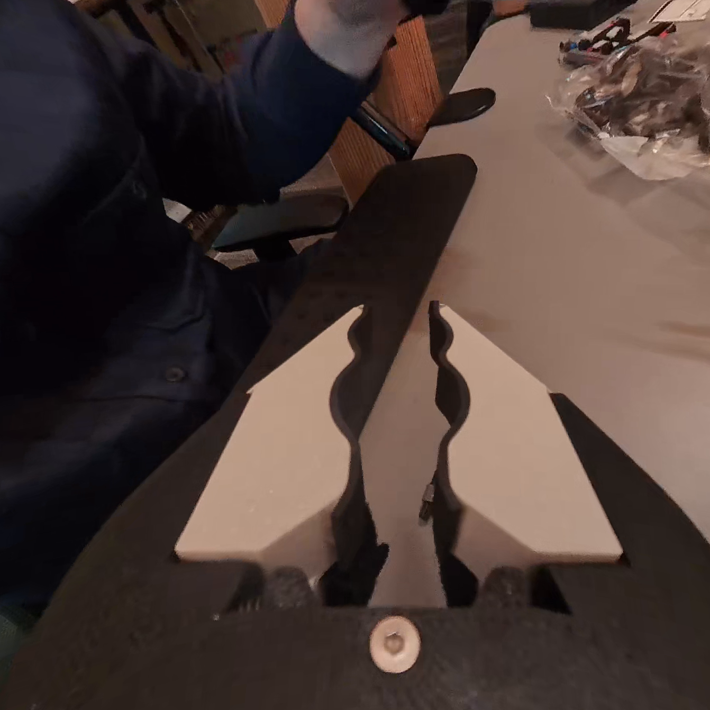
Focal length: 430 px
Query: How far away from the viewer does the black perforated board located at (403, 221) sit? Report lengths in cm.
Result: Roughly 33.4 cm.
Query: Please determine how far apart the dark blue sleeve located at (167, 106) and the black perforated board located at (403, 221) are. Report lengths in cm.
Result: ~22.8 cm
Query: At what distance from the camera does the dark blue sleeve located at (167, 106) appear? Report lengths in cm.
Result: 38.1 cm, roughly.
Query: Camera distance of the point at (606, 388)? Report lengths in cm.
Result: Somewhere near 20.3 cm.
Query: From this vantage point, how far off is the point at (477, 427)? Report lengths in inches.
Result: Depth: 3.3 in.
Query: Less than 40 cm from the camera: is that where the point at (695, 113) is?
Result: Yes
